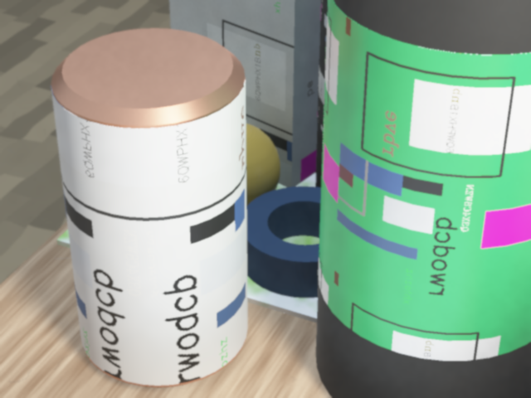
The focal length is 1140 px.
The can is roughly 0.06 m across.
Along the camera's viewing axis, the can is 0.38 m out.
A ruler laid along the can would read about 0.13 m.
